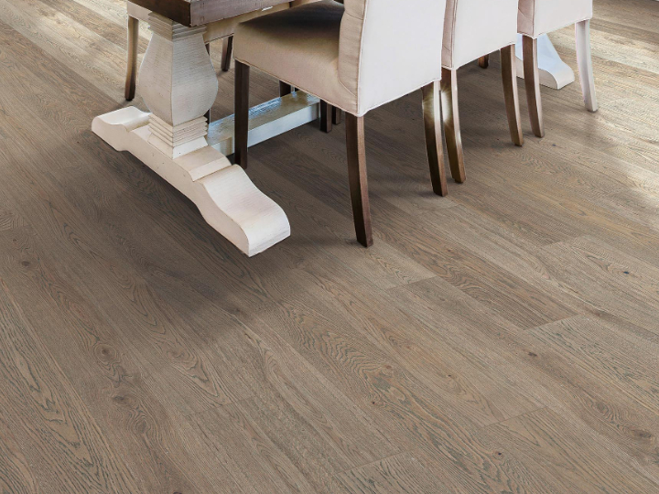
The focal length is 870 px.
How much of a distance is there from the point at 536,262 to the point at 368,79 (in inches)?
24.2

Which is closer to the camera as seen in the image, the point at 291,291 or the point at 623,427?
the point at 623,427

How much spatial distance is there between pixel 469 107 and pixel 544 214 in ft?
2.64

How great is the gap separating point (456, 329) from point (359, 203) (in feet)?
1.46

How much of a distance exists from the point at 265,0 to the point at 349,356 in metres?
0.82

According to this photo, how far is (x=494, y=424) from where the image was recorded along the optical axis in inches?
67.2

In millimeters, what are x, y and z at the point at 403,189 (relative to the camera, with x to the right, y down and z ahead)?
(207, -165, 2564)

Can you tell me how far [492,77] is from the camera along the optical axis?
11.3ft

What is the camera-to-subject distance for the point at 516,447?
165cm

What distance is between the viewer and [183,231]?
2286 millimetres

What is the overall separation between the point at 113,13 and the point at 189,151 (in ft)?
6.57

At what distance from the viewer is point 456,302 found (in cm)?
206

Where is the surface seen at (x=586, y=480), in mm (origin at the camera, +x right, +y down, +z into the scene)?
(440, 407, 1596)

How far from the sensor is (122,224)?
7.51 ft

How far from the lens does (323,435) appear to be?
1.64m

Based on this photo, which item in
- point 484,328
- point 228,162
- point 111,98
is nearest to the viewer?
point 484,328

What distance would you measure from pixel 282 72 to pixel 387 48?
30 cm

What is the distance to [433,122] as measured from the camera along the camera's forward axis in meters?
2.44

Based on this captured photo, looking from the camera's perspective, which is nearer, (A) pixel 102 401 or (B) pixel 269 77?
(A) pixel 102 401

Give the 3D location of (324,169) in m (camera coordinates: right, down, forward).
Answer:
(-0.02, -0.23, 2.66)

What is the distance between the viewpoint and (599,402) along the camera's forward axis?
179cm

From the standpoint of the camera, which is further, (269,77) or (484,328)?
(269,77)

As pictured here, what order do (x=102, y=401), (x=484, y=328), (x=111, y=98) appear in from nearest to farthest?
(x=102, y=401) < (x=484, y=328) < (x=111, y=98)
